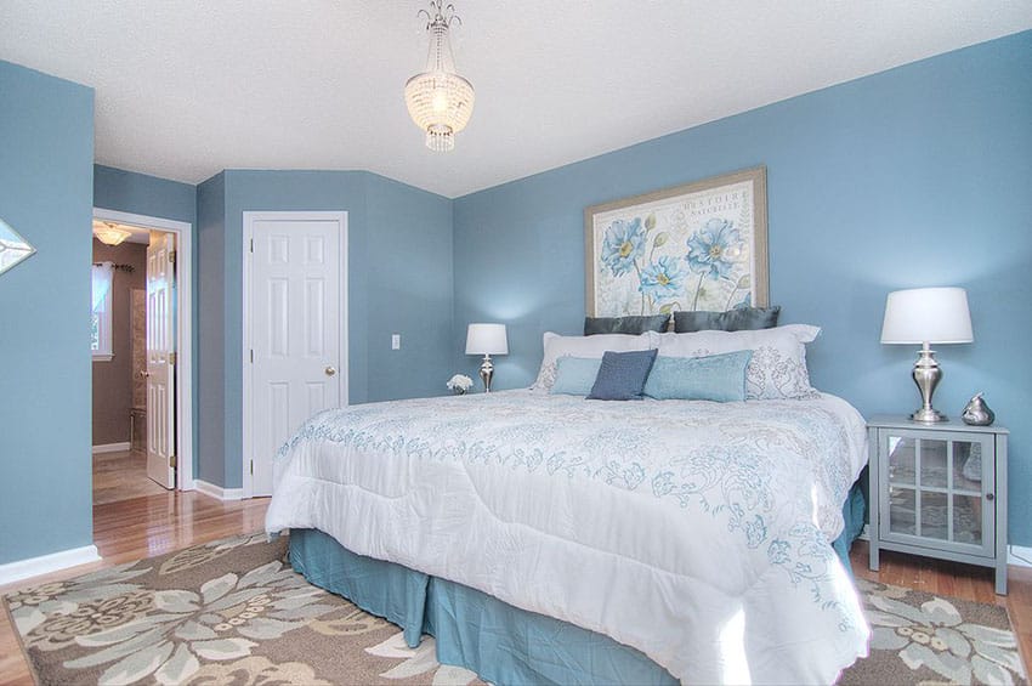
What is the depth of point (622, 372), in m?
2.807
